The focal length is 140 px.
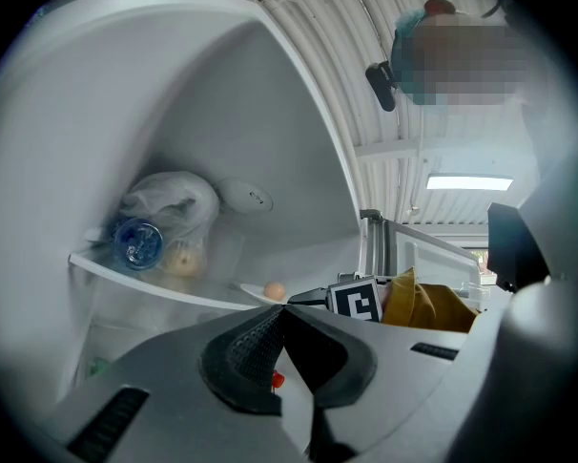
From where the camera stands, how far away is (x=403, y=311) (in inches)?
4.43

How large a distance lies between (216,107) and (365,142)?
182.1 centimetres

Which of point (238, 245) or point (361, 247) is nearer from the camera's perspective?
point (361, 247)

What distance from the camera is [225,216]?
0.398 m

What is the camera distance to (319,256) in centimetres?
36.6

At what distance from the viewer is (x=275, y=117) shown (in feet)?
0.454

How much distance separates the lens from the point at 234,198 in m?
0.281

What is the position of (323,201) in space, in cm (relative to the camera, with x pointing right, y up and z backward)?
(6.4, 5.5, -25.9)

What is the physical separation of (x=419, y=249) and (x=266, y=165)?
1.234ft

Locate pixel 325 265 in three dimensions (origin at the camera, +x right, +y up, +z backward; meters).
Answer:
(0.091, -0.085, -0.345)

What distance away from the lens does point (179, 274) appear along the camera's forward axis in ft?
0.860

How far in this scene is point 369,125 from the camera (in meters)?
1.211

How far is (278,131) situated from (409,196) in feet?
8.534

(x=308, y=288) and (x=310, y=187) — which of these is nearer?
(x=310, y=187)

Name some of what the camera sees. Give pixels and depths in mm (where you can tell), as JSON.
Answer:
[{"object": "plate", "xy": [250, 293]}, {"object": "water bottle", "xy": [139, 244]}, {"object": "glass shelf", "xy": [144, 282]}, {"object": "egg", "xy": [275, 291], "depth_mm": 285}]

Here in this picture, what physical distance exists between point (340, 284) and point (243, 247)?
43.6 cm

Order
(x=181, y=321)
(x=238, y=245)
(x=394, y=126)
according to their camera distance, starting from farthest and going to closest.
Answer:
1. (x=394, y=126)
2. (x=238, y=245)
3. (x=181, y=321)

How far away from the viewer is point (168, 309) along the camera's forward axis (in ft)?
0.982
